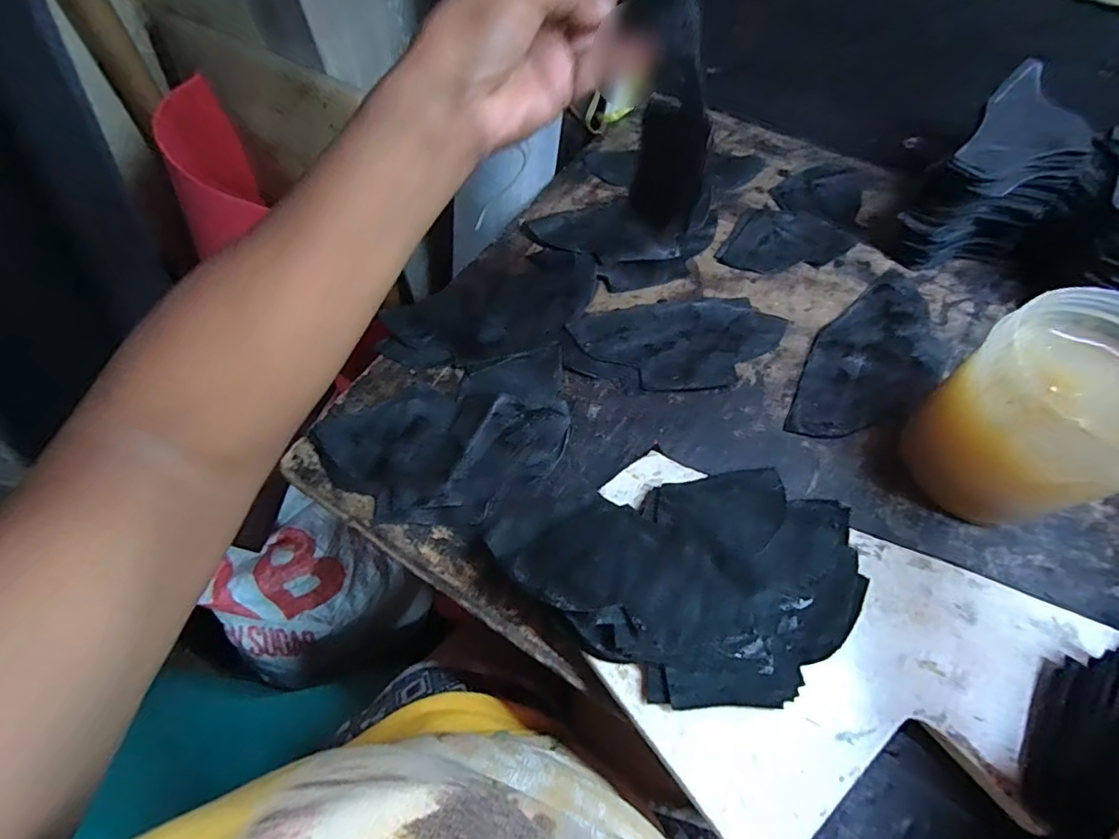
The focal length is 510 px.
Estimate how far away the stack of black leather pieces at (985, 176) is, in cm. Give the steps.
Endpoints: (1043, 68), (898, 251)
True span: about 21.2 cm
Apparent span = sqrt((1043 - 898)^2 + (251 - 68)^2) = 233 px
Depth = focal length * true span / apparent span = 510 * 21.2 / 233 = 46.4 cm
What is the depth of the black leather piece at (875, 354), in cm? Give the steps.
Endpoints: (783, 429), (926, 301)
True span: about 16.6 cm
Apparent span = sqrt((926 - 783)^2 + (429 - 301)^2) = 192 px
Depth = focal length * true span / apparent span = 510 * 16.6 / 192 = 44.1 cm
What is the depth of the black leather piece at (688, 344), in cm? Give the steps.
Endpoints: (565, 352), (782, 337)
True span: about 19.3 cm
Apparent span = sqrt((782 - 565)^2 + (352 - 337)^2) = 218 px
Depth = focal length * true span / apparent span = 510 * 19.3 / 218 = 45.2 cm
